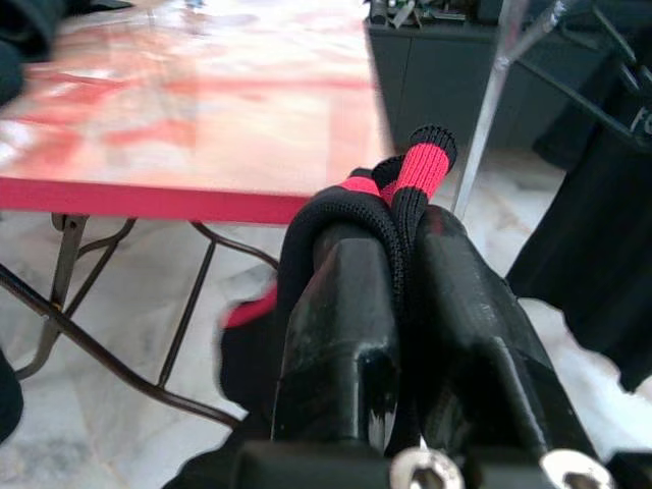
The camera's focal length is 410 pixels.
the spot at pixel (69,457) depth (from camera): 75.1 centimetres.
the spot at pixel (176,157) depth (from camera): 22.6 centimetres.
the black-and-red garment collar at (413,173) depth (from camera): 8.7 centimetres.
